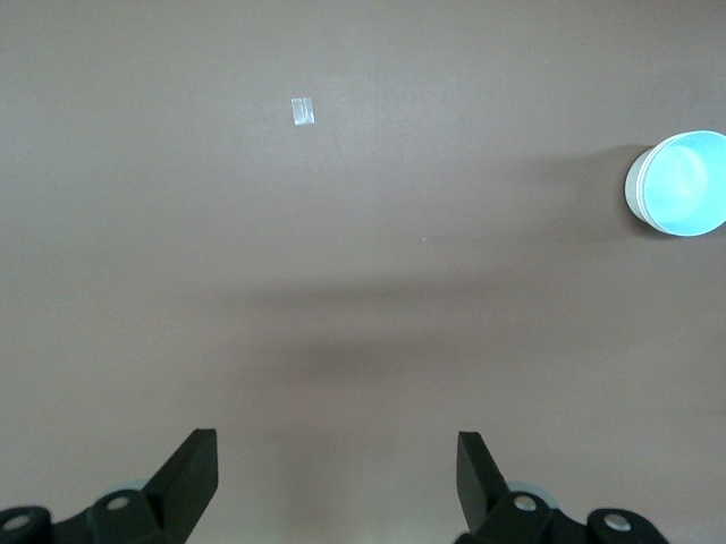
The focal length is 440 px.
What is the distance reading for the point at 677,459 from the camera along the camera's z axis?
633mm

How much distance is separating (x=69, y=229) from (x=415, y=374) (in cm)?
49.1

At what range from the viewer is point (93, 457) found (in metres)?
0.63

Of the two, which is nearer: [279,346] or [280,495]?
[279,346]

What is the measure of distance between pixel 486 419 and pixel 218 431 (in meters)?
0.38

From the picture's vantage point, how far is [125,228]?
1.835ft

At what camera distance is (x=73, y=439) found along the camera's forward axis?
626 millimetres

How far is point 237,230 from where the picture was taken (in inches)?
22.08

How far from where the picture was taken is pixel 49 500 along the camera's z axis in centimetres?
64.8

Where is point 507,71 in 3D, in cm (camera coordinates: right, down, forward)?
(16.8, -24.4, 52.0)

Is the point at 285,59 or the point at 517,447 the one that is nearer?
the point at 285,59

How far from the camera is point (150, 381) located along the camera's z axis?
607 millimetres

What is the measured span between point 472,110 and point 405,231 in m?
0.17

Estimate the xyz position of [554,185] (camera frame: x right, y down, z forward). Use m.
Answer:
(0.236, -0.115, 0.551)

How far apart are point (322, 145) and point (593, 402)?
51.1 centimetres

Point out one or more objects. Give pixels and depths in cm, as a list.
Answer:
- table (338, 465): 63.5 cm

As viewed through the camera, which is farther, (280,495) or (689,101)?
(280,495)

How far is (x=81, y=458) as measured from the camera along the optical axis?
633mm
